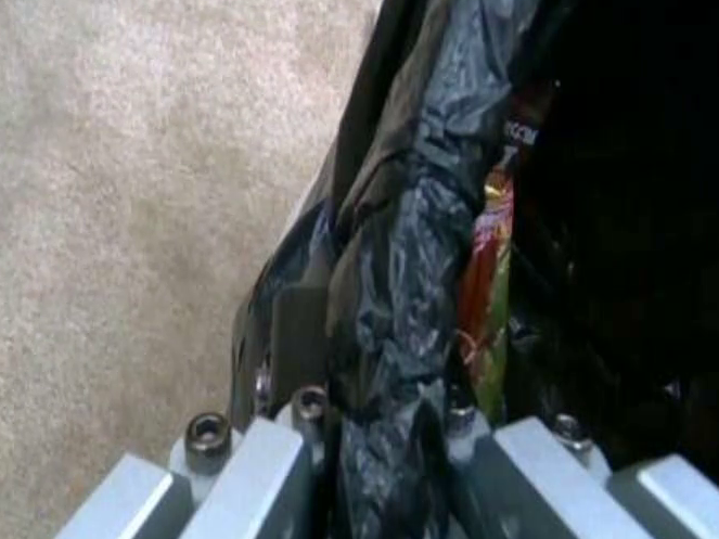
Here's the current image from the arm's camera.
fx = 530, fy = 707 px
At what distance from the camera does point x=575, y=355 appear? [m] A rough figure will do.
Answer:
Somewhere near 0.22 m.
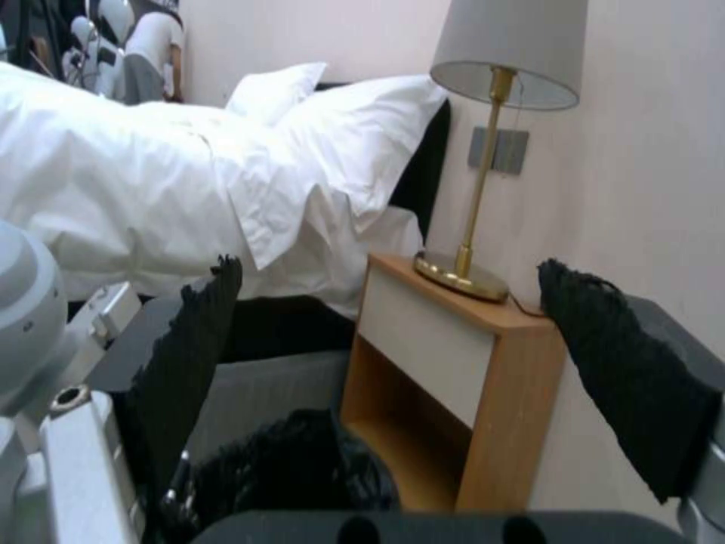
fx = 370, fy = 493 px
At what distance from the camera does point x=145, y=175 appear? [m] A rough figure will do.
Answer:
Somewhere near 0.63 m.
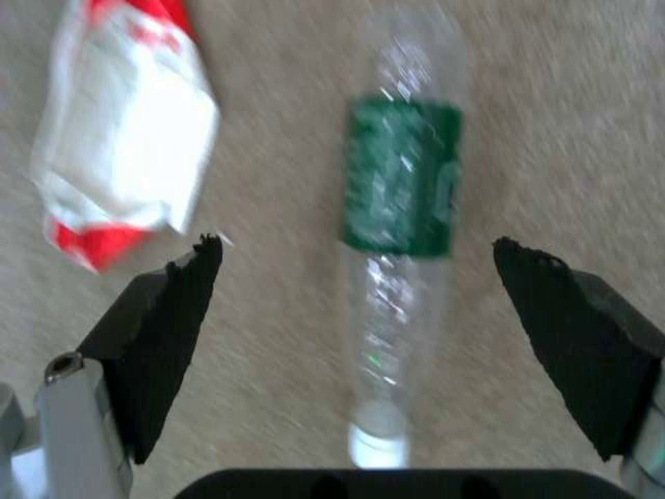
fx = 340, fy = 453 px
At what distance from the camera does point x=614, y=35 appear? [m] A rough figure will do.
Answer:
Somewhere near 0.19 m.
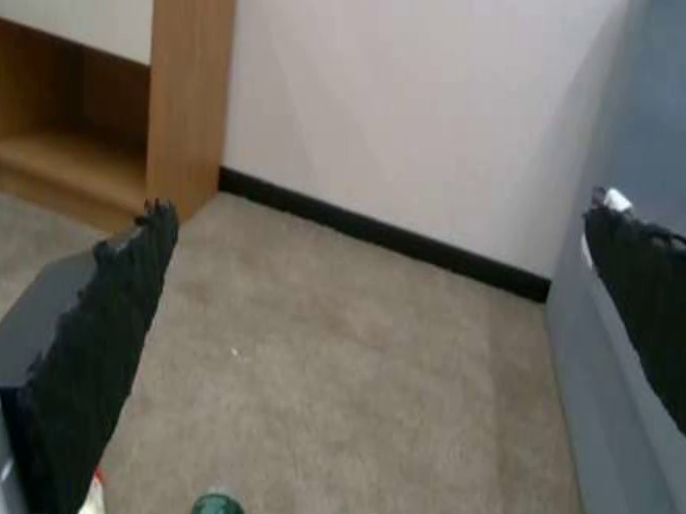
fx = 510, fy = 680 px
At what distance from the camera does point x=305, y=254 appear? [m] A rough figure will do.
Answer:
Somewhere near 1.11 m.
